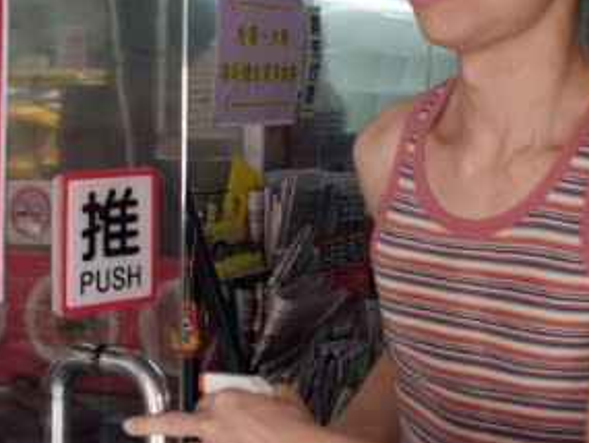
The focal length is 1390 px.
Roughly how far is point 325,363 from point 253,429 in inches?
69.8

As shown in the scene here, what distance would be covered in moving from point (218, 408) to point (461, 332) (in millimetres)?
269

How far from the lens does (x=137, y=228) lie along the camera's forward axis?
175cm

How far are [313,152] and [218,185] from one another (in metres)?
0.42

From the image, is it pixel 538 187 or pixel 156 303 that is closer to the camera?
pixel 538 187

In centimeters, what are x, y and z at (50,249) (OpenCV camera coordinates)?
(-28, 3, 160)

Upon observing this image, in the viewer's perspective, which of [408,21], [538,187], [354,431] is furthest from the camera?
[408,21]

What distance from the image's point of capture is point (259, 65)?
3082mm

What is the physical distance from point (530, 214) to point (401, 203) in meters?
0.18

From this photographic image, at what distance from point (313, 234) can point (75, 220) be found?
1625mm

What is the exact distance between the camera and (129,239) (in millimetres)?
1736

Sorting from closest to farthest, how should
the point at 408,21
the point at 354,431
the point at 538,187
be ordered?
the point at 538,187 < the point at 354,431 < the point at 408,21

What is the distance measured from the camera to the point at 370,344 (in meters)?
3.38

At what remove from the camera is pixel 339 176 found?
3379 millimetres

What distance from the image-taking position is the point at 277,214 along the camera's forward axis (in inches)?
123

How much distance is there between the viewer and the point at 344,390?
10.6 feet

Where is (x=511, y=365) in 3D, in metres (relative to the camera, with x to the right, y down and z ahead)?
(0.22, 0.15, 1.45)

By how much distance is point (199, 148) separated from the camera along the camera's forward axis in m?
3.02

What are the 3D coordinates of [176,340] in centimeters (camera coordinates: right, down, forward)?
(-15, 15, 180)

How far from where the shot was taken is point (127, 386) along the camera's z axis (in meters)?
1.79

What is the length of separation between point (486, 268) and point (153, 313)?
49 centimetres

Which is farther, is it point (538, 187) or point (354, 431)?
point (354, 431)
